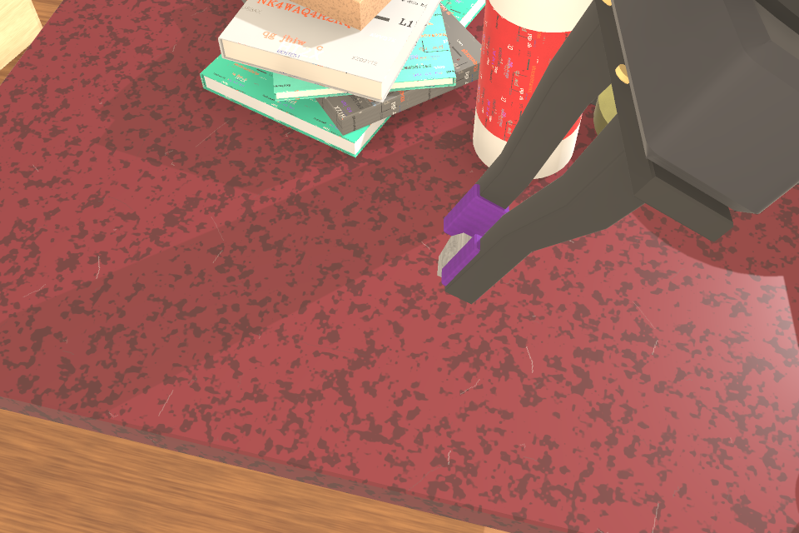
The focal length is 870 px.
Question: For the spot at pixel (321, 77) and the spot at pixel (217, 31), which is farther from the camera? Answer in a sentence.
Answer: The spot at pixel (217, 31) is the more distant one.

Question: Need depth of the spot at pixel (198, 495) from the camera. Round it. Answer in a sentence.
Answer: Its depth is about 126 cm.

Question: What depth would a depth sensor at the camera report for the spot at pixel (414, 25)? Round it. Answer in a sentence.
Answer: The depth is 74 cm.

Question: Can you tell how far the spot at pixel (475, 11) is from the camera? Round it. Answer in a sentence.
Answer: It's 85 cm away.

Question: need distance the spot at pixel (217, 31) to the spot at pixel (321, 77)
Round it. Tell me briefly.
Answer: About 18 cm, straight-line.

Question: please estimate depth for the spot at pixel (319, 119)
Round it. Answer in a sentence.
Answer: The depth is 75 cm.

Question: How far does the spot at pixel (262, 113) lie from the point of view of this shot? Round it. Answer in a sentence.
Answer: It's 78 cm away.

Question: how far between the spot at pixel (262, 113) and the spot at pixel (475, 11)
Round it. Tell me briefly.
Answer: Best guess: 24 cm.

